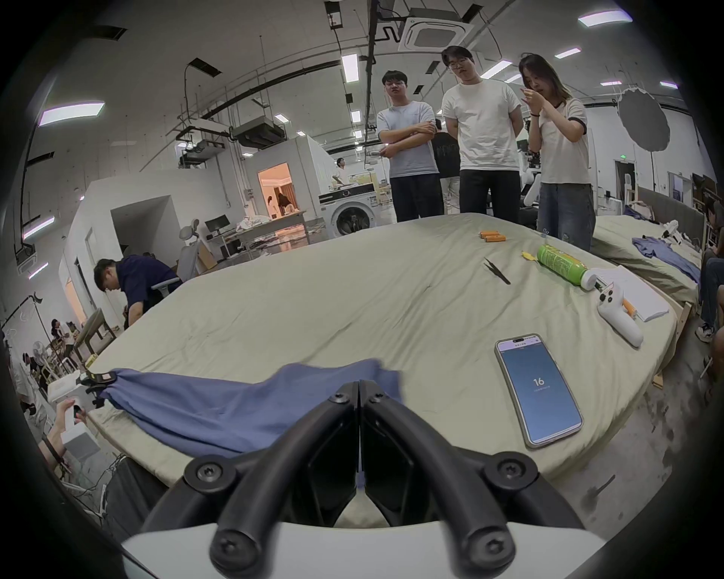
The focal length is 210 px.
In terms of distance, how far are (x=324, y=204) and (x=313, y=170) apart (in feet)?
16.83

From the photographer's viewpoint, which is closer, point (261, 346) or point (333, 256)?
point (261, 346)

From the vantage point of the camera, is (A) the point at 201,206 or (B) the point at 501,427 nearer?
(B) the point at 501,427

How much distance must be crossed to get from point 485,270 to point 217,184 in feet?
25.60

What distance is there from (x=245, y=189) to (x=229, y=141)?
1.78m

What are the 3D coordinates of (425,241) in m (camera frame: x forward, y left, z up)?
(0.743, -0.230, 0.178)

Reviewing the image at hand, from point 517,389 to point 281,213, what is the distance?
789.8 centimetres

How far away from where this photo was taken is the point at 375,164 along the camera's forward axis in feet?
24.74

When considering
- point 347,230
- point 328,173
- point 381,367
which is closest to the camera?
point 381,367

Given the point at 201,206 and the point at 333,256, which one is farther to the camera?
the point at 201,206

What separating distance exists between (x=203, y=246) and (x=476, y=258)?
21.287 ft

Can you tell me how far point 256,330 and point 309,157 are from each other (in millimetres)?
7140

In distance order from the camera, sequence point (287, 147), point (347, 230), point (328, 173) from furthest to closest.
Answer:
1. point (328, 173)
2. point (287, 147)
3. point (347, 230)

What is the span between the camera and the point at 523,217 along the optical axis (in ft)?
6.70

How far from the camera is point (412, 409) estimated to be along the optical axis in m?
0.22

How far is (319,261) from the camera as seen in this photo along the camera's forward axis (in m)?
0.81

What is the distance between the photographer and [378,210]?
2.12 meters

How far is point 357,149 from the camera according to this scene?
7.42 m

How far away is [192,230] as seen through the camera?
1.52 meters

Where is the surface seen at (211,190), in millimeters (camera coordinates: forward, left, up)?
(5203, 4750, 3156)

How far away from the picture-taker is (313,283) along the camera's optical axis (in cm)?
61.2

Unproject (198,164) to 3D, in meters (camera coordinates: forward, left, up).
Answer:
(4.695, 5.206, 3.998)

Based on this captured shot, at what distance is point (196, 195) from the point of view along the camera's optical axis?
4604mm
